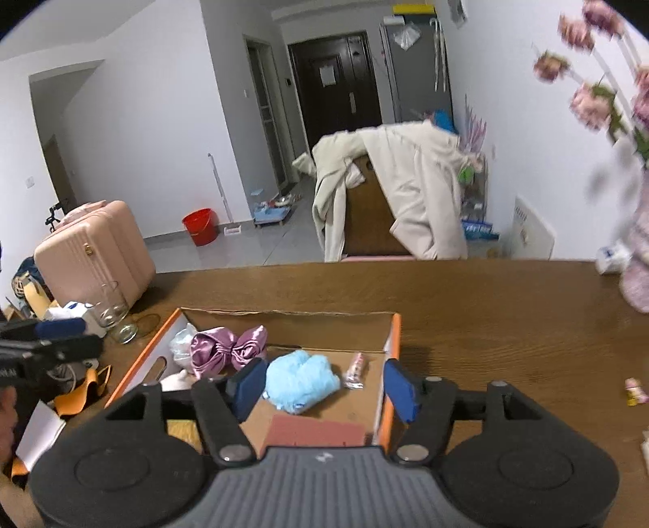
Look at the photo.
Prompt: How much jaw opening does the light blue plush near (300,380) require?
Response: about 8.6 cm

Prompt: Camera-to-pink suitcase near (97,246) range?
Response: about 48.8 cm

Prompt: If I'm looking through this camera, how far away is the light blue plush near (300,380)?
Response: about 33.6 cm

